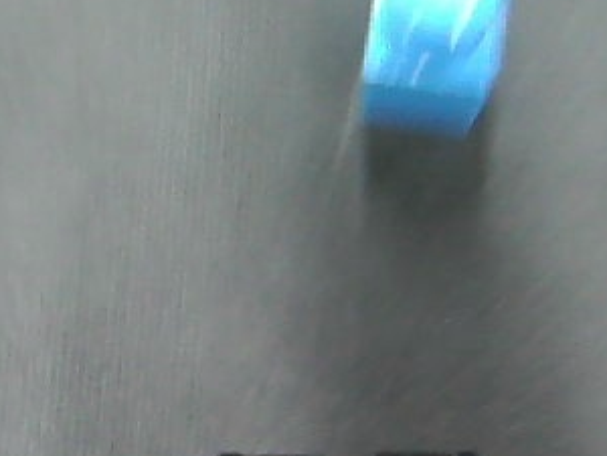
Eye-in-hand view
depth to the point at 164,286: 0.268 m
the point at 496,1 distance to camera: 0.239 m
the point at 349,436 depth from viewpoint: 0.262 m
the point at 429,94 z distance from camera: 0.259 m
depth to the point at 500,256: 0.275 m
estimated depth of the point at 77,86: 0.282 m
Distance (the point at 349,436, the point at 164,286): 0.063 m
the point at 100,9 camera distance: 0.287 m
